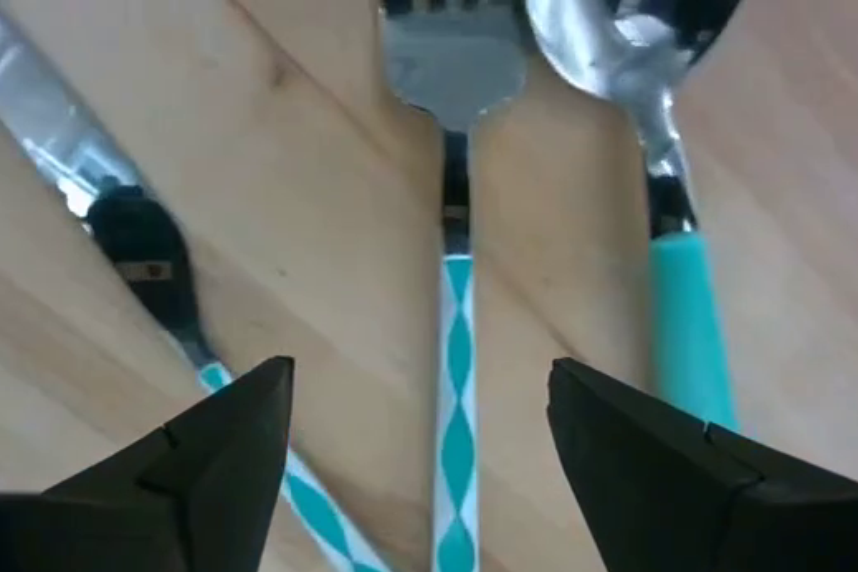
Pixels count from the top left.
The fingertips would come level with the fork near column 453, row 331 after a forward move of 1 inch.
Relative to the gripper's fingertips, the spoon near column 665, row 182 is positioned 2 inches to the right, 2 inches up and 1 inch forward.
Distance from the fingertips to the knife near column 103, row 182: 4 inches.
